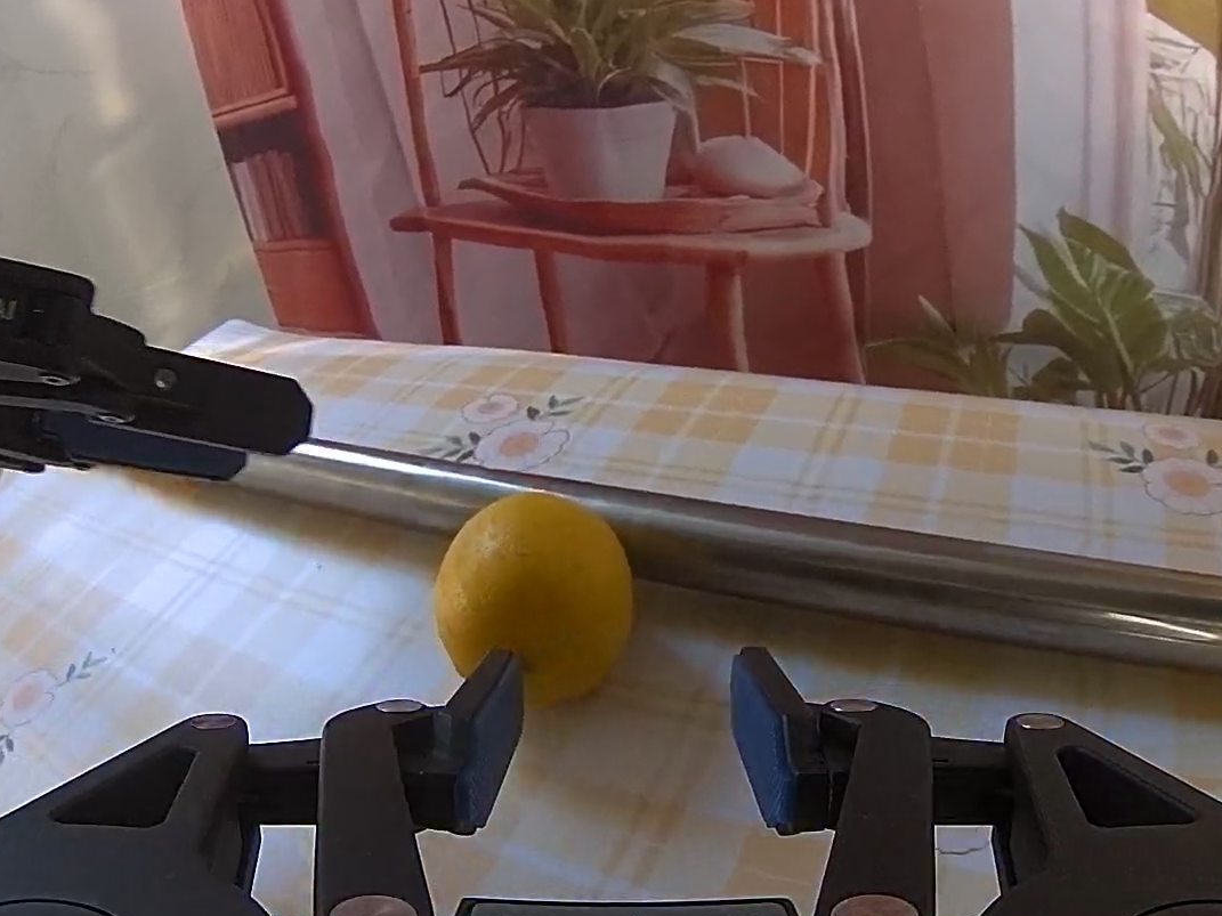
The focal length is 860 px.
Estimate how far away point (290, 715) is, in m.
0.246
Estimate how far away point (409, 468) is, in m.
0.303
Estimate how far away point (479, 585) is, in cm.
21.8
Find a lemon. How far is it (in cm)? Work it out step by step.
Pixel: (535, 578)
Edges: (444, 557), (629, 634)
Span in pixels = √((629 − 444)² + (634 − 557)²) = 200 px
Physical span ≈ 5.4 cm
Depth = focal length × physical span ÷ span in pixels = 860 × 5.4 ÷ 200 = 23.2 cm
